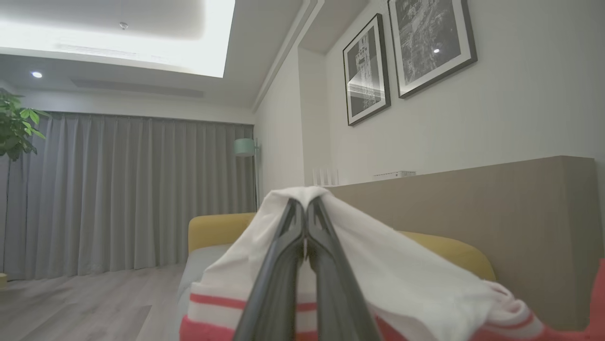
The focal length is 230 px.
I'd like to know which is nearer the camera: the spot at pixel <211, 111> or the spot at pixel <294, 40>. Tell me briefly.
Should be the spot at pixel <294, 40>.
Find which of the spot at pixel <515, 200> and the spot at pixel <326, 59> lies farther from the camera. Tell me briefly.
The spot at pixel <326, 59>, it's more distant.
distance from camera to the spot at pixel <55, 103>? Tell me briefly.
I'd say 2.80 meters.
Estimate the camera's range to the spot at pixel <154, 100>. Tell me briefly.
It's about 3.29 meters away.
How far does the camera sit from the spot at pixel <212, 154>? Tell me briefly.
Roughly 3.59 meters.
